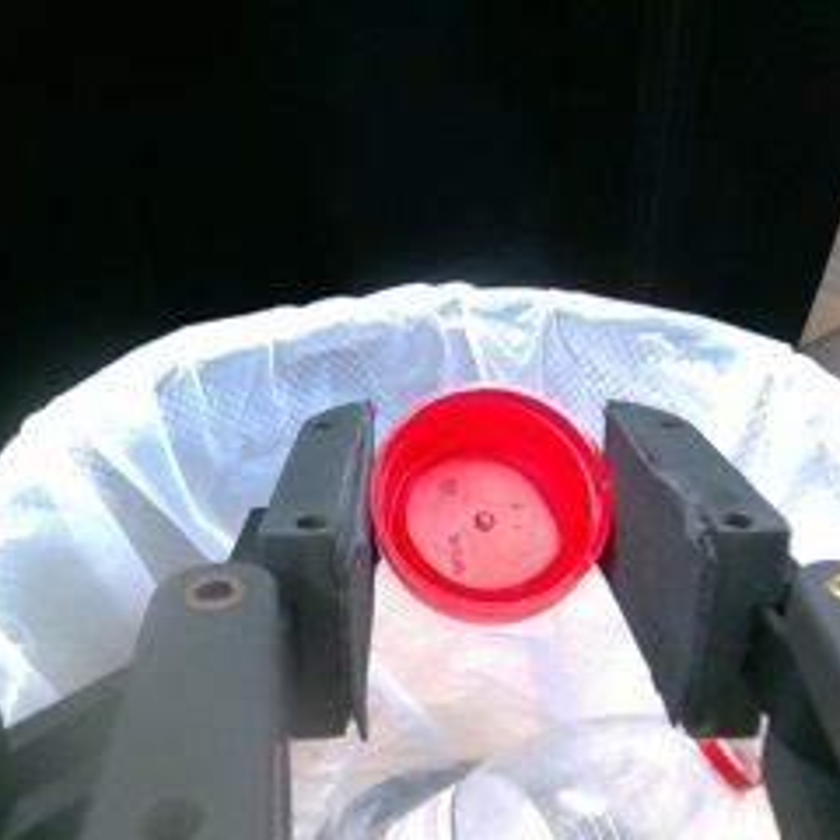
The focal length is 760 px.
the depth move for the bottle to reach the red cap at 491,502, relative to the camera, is closer
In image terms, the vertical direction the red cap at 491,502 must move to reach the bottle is down.
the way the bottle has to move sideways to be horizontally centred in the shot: left.
